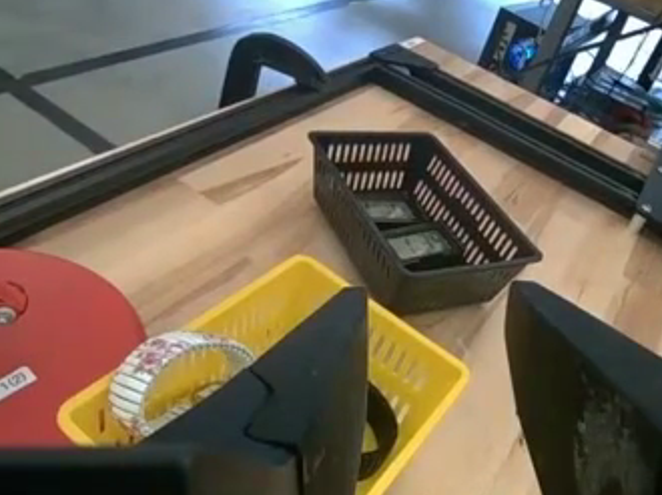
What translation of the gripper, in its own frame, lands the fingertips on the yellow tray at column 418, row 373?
Right 0.6 centimeters, down 14.5 centimeters, forward 18.7 centimeters
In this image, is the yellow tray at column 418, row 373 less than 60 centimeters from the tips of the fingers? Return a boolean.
True
